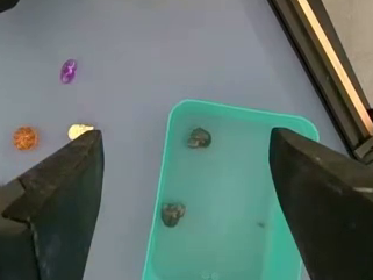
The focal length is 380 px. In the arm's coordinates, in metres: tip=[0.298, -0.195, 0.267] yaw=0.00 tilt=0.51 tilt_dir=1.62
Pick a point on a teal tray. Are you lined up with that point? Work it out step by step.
Teal tray: pixel (227, 194)
Going straight down, the gripper lands at: (166, 148)
Error right in the picture ≈ 0.060 m
Error up in the picture ≈ -0.045 m
Picture right, in the arm's axes = (cos(yaw), sin(yaw)) = (cos(0.00), sin(0.00)) = (1.000, 0.000)
Picture up, in the arm's axes = (-sin(yaw), cos(yaw)) = (0.000, 1.000)
Move = error right · picture right + error up · picture up = 0.060 · (1.000, 0.000) + (-0.045) · (0.000, 1.000) = (0.060, -0.045) m
Target = tip + move = (0.298, -0.195) + (0.060, -0.045) = (0.358, -0.240) m
Length of the move = √(0.060² + (-0.045)²) = 0.075 m
Lined up (within 0.02 m)? 0.075 ≥ 0.02, so no
